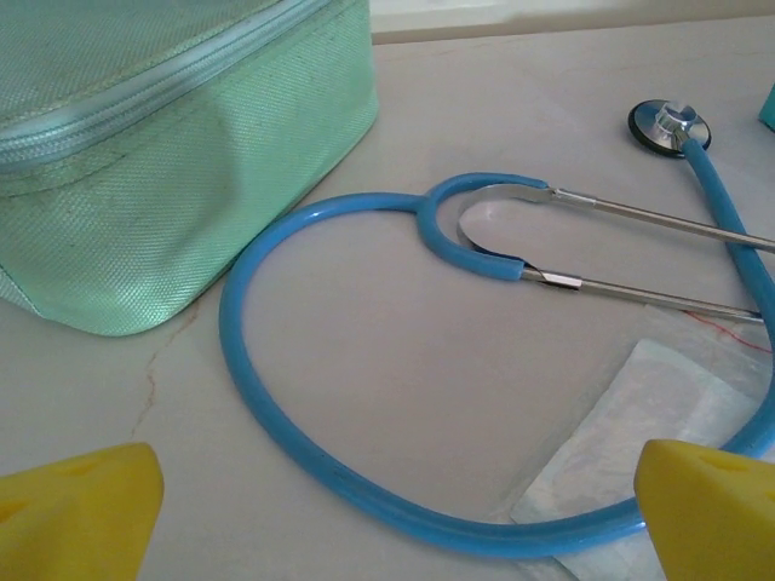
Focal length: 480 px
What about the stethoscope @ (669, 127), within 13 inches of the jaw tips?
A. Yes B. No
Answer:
A
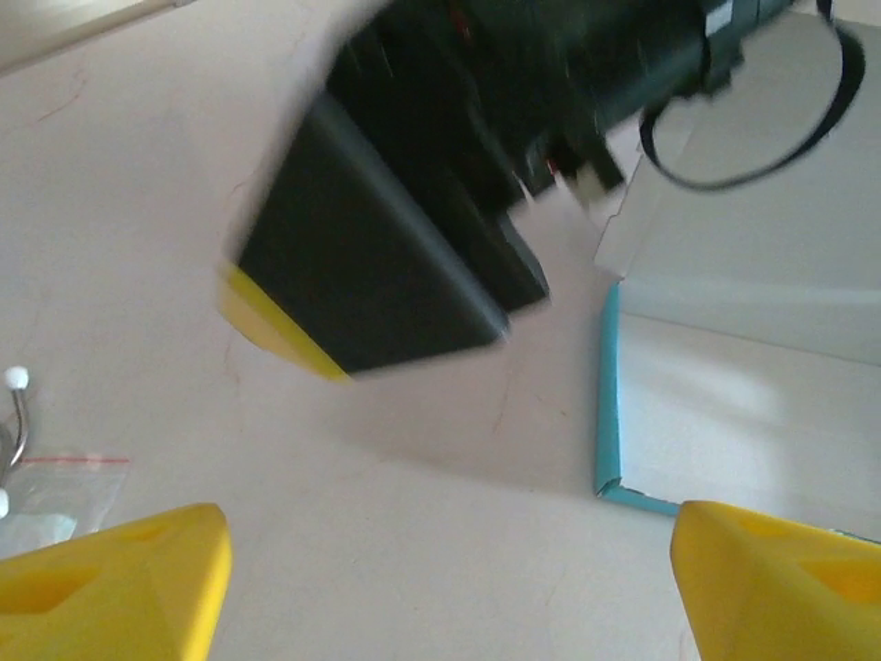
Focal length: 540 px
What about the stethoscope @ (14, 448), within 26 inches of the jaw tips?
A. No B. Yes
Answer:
B
